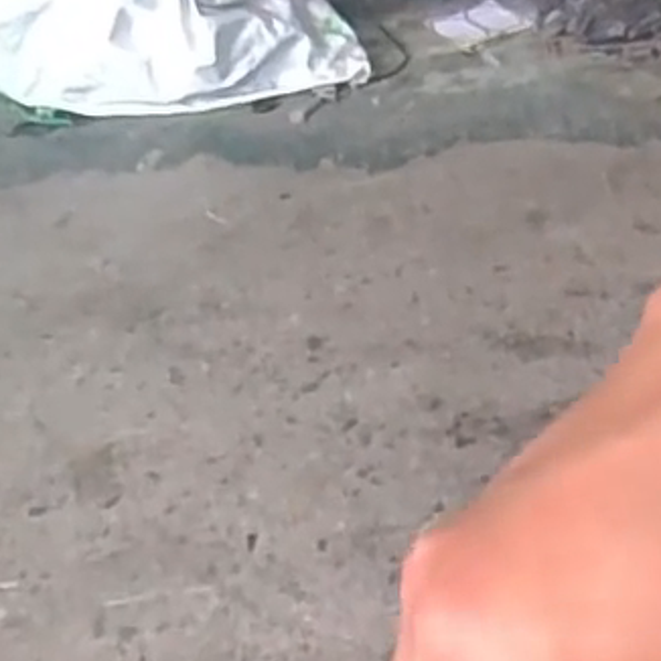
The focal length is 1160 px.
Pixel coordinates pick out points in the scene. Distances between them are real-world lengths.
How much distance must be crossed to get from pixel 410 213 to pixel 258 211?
0.134 m

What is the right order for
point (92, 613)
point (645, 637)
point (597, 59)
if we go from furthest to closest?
point (597, 59) → point (92, 613) → point (645, 637)

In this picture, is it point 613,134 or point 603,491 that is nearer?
point 603,491

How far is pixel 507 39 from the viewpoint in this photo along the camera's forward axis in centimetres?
117.2

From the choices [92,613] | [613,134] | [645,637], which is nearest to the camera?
[645,637]

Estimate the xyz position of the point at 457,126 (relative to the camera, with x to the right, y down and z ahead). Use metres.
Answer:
(0.115, -0.185, 1.040)

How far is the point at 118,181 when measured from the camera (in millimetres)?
1066

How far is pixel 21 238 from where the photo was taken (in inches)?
39.83

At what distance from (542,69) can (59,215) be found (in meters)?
0.475

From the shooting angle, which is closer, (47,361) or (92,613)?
(92,613)

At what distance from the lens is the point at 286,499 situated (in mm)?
717

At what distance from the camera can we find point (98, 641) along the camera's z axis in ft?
2.178

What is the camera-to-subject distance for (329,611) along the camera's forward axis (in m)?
0.648

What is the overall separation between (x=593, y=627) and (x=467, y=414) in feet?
1.664

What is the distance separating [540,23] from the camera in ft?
3.832

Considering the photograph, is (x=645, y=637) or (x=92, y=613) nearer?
(x=645, y=637)

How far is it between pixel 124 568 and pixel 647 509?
0.498 m

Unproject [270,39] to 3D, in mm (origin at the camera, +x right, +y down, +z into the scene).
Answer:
(-59, -284, 1111)

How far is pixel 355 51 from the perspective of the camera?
3.788 ft

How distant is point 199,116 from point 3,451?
0.452 meters

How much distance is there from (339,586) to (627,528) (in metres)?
0.430

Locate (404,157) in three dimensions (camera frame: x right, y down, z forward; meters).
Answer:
(0.065, -0.153, 1.010)

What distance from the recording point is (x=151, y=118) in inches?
45.27
